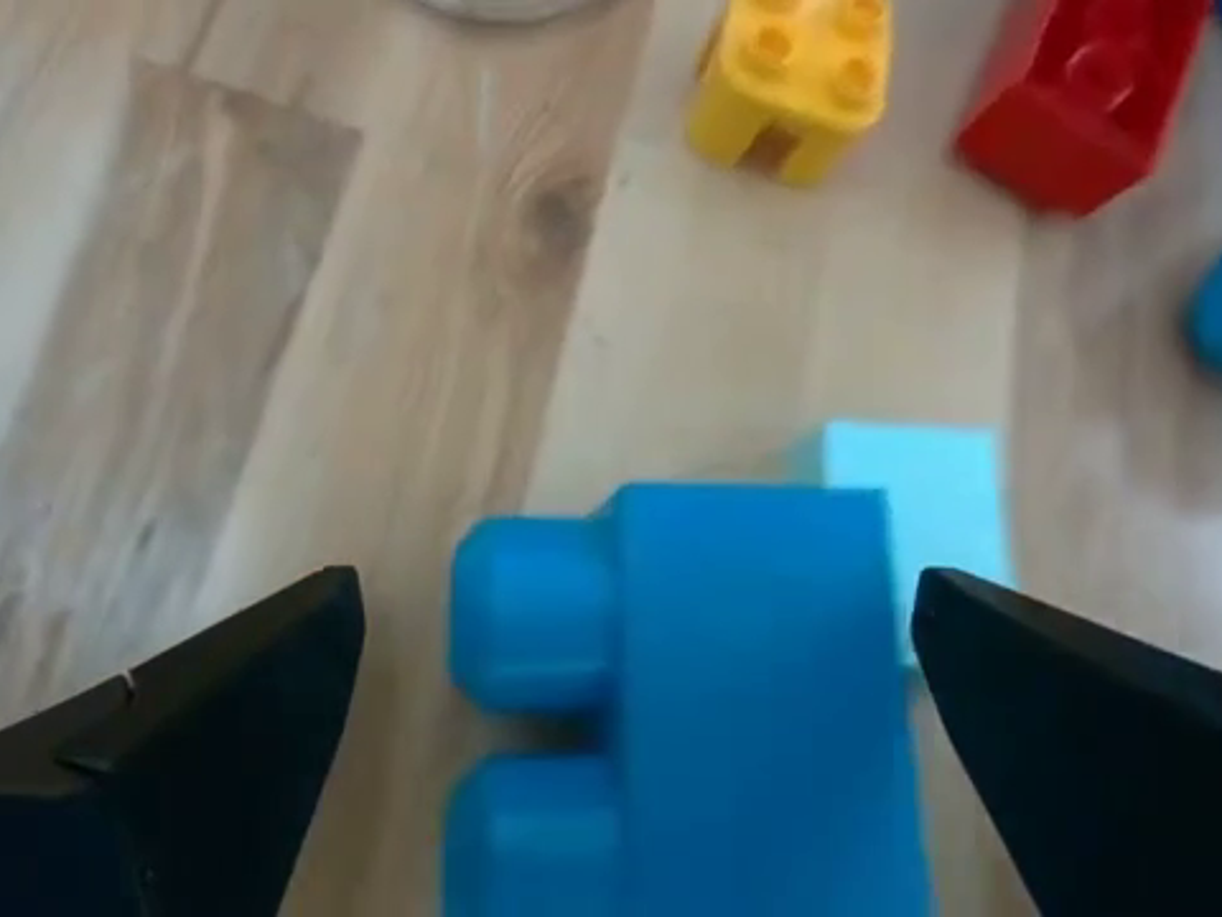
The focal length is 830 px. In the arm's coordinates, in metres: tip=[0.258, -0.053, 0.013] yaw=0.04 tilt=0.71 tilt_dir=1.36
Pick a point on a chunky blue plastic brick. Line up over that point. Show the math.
Chunky blue plastic brick: pixel (709, 676)
Where the gripper would land: (649, 610)
Error right in the picture ≈ 0.007 m
Error up in the picture ≈ -0.009 m
Picture right, in the arm's axes = (cos(yaw), sin(yaw)) = (cos(0.04), sin(0.04)) = (0.999, 0.040)
Picture up, in the arm's axes = (-sin(yaw), cos(yaw)) = (-0.040, 0.999)
Move = error right × picture right + error up × picture up = 0.007 × (0.999, 0.040) + (-0.009) × (-0.040, 0.999) = (0.007, -0.009) m
New position = tip + move = (0.258, -0.053) + (0.007, -0.009) = (0.265, -0.062) m
Distance to move = √(0.007² + (-0.009)²) = 0.011 m
Lined up already (within 0.02 m)? 0.011 < 0.02, so yes
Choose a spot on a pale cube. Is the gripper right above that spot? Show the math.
Pale cube: pixel (922, 505)
Where the gripper would land: (649, 610)
Error right in the picture ≈ 0.049 m
Error up in the picture ≈ 0.019 m
Picture right, in the arm's axes = (cos(yaw), sin(yaw)) = (cos(0.04), sin(0.04)) = (0.999, 0.040)
Picture up, in the arm's axes = (-sin(yaw), cos(yaw)) = (-0.040, 0.999)
Move = error right × picture right + error up × picture up = 0.049 × (0.999, 0.040) + 0.019 × (-0.040, 0.999) = (0.048, 0.021) m
New position = tip + move = (0.258, -0.053) + (0.048, 0.021) = (0.306, -0.032) m
Distance to move = √(0.048² + 0.021²) = 0.052 m
Lined up (within 0.02 m)? 0.052 ≥ 0.02, so no
